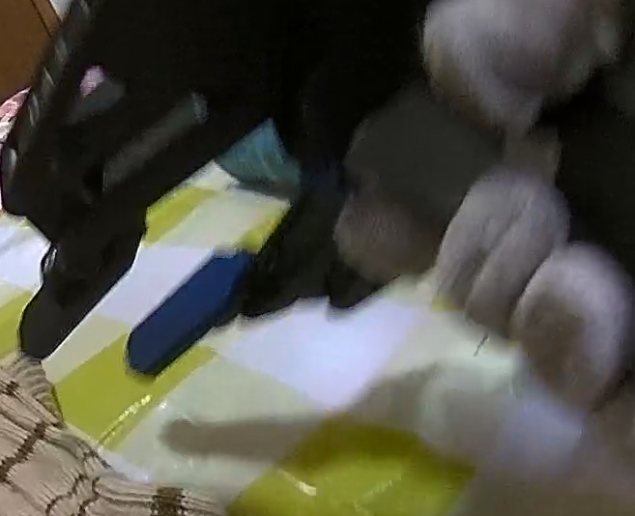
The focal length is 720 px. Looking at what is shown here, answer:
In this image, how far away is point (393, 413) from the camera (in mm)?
237

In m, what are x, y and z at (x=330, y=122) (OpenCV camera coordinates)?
(0.003, -0.027, 0.140)

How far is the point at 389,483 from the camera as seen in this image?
0.209 m

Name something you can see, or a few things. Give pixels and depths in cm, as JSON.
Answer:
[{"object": "green-and-white checked sheet", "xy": [342, 514], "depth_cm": 20.2}]

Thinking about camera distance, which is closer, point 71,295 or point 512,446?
point 71,295

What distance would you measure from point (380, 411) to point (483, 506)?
2.23 inches

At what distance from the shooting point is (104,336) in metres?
0.329

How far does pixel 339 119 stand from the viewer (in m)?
0.139

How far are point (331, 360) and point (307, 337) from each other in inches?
0.76

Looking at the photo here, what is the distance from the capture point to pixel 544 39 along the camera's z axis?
0.327 ft

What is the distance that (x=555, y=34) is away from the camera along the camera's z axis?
0.099 metres

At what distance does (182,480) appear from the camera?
0.231m

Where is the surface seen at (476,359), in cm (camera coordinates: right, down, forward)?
(5.7, 3.3, 25.1)

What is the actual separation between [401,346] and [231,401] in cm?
6.7

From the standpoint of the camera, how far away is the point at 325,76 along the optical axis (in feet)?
0.429

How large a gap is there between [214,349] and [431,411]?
10.1 cm

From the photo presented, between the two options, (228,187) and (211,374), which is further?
(228,187)

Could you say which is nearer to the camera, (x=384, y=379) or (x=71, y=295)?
(x=71, y=295)
